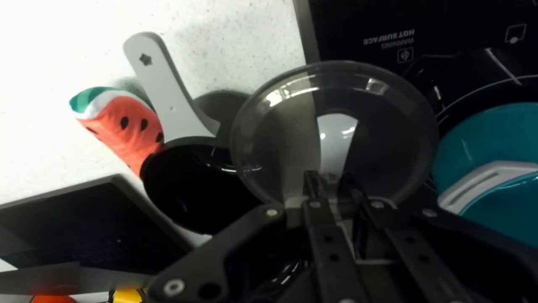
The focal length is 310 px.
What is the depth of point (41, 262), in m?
0.518
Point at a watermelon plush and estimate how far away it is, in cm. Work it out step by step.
Pixel: (116, 116)
Edges: (101, 141), (140, 98)
Apparent span = sqrt((140 - 101)^2 + (141 - 98)^2) = 58 px
Actual span: about 4.6 cm
Depth = focal length * actual span / apparent span = 310 * 4.6 / 58 = 24.6 cm
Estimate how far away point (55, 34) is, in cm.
25.5
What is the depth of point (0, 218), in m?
0.440
